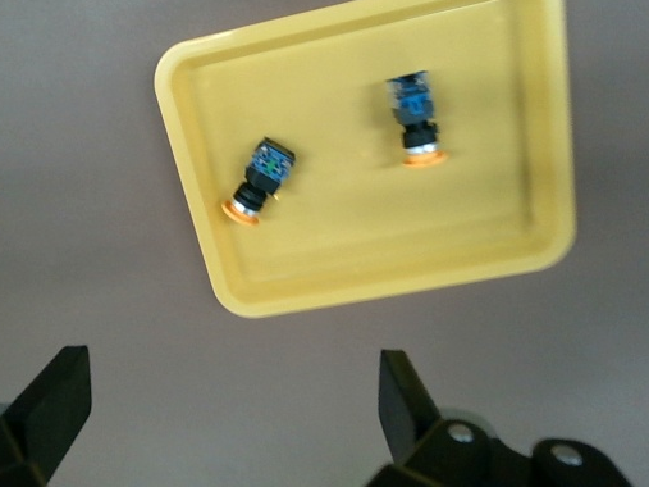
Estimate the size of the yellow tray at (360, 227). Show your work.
True size ≈ 33.3 cm
Opposite edges: (186, 192), (567, 107)
Size in pixels = sqrt((567 - 186)^2 + (192 - 107)^2) = 390 px
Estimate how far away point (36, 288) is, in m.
0.520
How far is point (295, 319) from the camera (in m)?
0.510
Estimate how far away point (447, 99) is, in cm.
43.4
